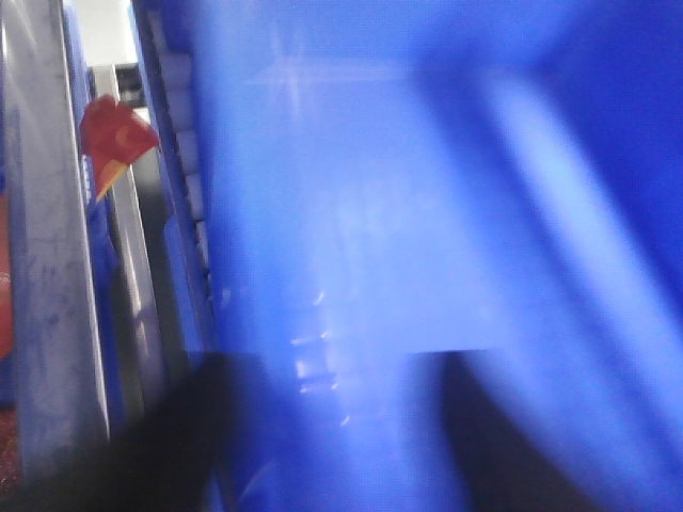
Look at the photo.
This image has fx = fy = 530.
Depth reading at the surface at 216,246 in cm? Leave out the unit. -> 24.4
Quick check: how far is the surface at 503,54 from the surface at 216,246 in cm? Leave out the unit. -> 31.8
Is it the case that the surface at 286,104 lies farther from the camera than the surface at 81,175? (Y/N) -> Y
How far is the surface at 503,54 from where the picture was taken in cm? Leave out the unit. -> 44.0
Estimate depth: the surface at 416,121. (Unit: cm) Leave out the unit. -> 40.4
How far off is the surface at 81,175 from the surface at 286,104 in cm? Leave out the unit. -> 15.6
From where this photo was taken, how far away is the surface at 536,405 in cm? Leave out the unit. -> 30.6
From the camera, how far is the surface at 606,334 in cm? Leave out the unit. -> 33.8
